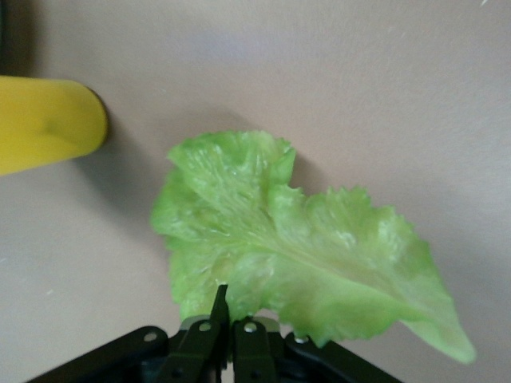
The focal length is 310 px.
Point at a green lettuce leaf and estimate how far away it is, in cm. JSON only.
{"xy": [295, 255], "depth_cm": 13.2}
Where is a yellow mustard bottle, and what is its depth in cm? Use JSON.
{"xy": [43, 124], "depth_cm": 15.0}
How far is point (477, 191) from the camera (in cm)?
17.1
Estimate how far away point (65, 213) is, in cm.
22.8
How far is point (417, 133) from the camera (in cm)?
16.8
